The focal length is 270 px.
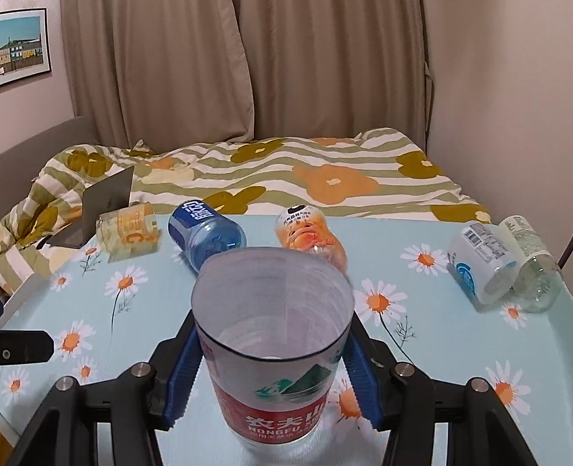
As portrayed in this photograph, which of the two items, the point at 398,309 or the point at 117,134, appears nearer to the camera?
the point at 398,309

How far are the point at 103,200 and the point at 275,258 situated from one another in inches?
33.99

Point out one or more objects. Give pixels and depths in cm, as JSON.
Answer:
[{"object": "striped flower duvet", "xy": [314, 176], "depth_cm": 93.6}]

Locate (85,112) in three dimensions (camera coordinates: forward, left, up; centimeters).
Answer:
(136.0, 135.1, 85.9)

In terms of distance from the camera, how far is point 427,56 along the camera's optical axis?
1.101 meters

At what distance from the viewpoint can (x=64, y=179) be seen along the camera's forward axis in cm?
90.9

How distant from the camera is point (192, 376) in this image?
84mm

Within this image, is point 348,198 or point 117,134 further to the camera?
point 117,134

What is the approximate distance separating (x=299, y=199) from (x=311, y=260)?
0.688 metres

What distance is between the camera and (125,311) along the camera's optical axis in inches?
9.87

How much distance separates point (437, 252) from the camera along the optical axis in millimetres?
305

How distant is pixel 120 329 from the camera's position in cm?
22.9

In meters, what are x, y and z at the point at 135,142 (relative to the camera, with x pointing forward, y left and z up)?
(1.580, 1.016, 0.632)

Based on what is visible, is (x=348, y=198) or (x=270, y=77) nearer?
(x=348, y=198)

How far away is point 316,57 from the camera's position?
1256mm

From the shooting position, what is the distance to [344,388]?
0.585ft

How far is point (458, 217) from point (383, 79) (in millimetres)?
1207

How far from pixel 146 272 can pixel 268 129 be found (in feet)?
4.496
